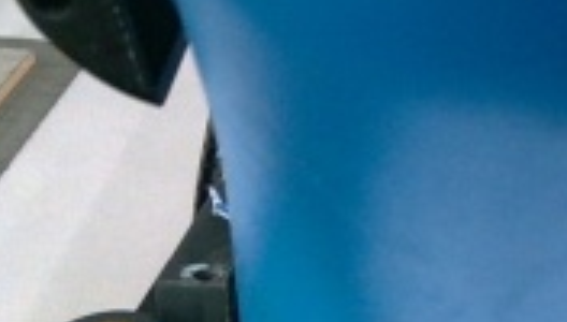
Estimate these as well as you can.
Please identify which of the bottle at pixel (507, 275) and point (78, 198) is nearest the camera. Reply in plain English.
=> Of the bottle at pixel (507, 275) and point (78, 198), nearest the camera position is the bottle at pixel (507, 275).
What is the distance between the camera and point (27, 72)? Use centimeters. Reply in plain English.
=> Point (27, 72) lies at roughly 160 cm from the camera.
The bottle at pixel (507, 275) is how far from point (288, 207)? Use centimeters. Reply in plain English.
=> Point (288, 207) and the bottle at pixel (507, 275) are 2 cm apart.
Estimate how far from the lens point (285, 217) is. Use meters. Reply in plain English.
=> Point (285, 217) is at a depth of 0.06 m.
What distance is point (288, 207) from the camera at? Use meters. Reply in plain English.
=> Point (288, 207) lies at roughly 0.06 m from the camera.
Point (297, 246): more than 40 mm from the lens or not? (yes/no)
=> yes
